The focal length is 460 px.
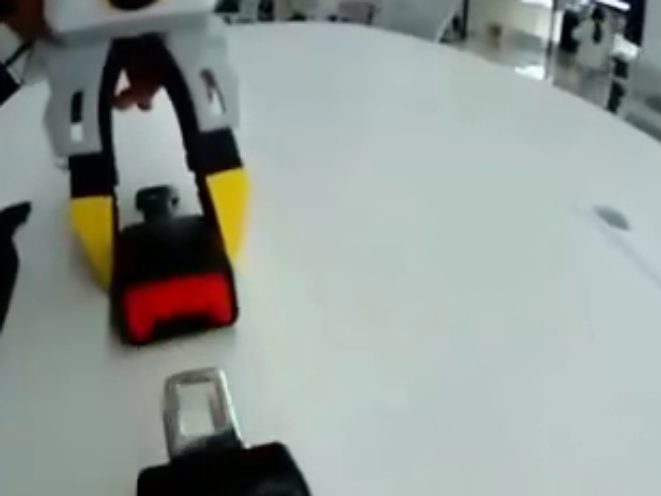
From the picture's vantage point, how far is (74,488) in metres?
0.12

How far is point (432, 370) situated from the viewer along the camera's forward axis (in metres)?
0.18

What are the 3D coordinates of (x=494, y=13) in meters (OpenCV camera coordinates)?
(2.337, -3.209, 5.271)

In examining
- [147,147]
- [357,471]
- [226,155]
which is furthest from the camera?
[147,147]

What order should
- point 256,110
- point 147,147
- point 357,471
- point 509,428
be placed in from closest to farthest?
point 357,471, point 509,428, point 147,147, point 256,110

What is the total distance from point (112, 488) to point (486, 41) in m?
6.41

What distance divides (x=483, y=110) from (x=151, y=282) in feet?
1.78

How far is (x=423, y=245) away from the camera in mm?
262

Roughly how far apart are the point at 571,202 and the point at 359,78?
0.40 metres

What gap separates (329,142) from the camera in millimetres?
398

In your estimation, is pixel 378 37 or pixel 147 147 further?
pixel 378 37

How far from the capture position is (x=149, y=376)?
0.16 m

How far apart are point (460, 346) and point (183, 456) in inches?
5.03

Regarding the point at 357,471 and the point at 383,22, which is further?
the point at 383,22

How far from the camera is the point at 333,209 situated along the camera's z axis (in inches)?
11.38

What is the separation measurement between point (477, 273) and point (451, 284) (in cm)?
2.2

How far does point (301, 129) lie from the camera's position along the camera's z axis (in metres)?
0.42

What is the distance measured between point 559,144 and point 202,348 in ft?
1.68

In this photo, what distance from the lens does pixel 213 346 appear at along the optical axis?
7.09 inches

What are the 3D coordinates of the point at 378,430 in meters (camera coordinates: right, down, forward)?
(0.019, 0.064, 0.153)

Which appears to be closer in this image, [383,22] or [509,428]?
[509,428]

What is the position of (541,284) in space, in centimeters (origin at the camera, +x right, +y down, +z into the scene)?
(12.4, 1.4, 24.6)

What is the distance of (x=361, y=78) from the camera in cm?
66.2
